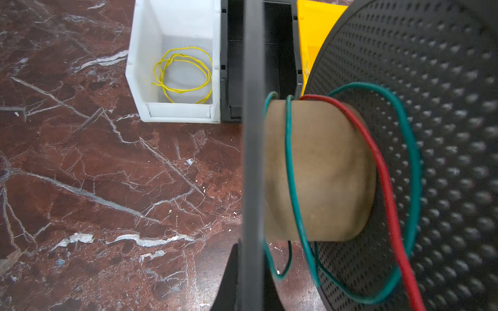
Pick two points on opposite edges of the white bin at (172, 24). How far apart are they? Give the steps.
Actual span ≈ 12.2 cm
Edges: (127, 60), (219, 61)
Span in the image = √((219 − 127)² + (61 − 60)²) = 92 px
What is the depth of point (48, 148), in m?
0.274
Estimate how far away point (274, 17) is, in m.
0.299
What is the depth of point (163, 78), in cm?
30.5
